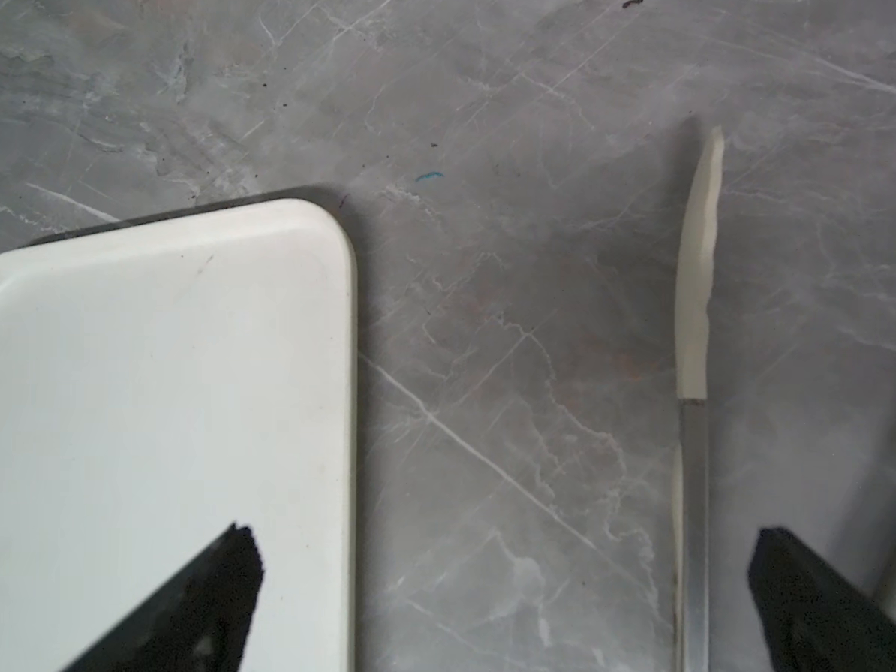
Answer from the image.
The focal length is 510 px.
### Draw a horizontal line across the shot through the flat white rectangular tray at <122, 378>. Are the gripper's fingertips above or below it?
below

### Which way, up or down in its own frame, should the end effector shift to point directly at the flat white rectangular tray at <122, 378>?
down

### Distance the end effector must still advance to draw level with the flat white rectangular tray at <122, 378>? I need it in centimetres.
12.6

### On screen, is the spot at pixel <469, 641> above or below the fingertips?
below

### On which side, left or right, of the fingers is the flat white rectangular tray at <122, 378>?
left

